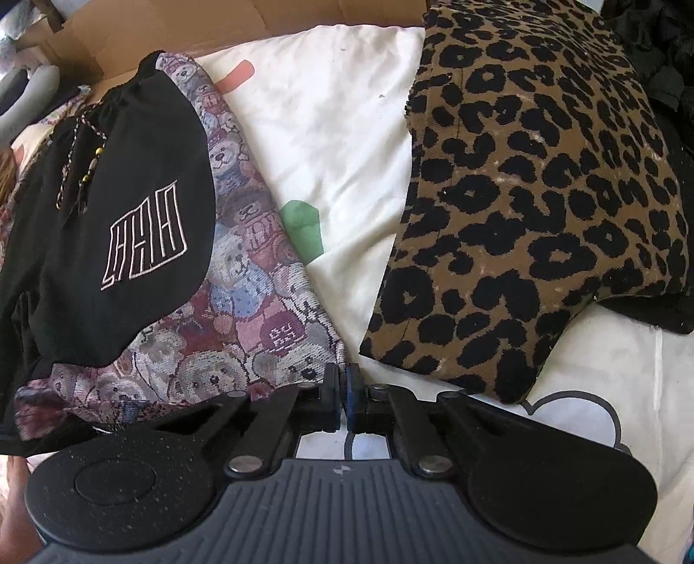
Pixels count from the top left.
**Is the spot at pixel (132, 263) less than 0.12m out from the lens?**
no

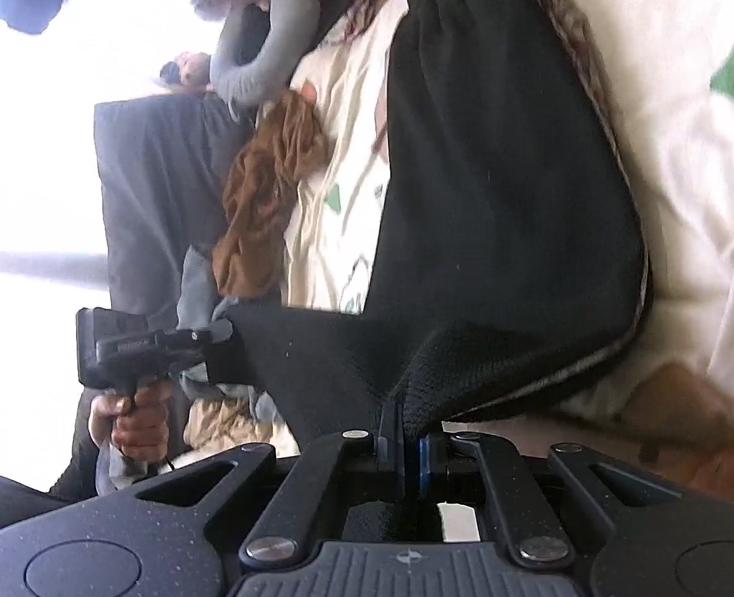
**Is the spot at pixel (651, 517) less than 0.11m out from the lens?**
yes

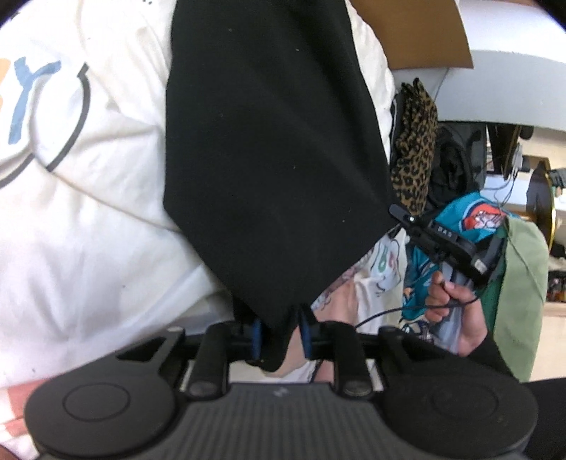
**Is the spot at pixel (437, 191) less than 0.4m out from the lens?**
no

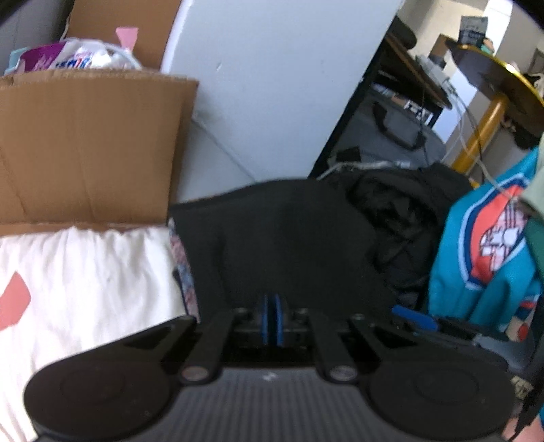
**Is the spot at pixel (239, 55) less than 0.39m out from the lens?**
yes

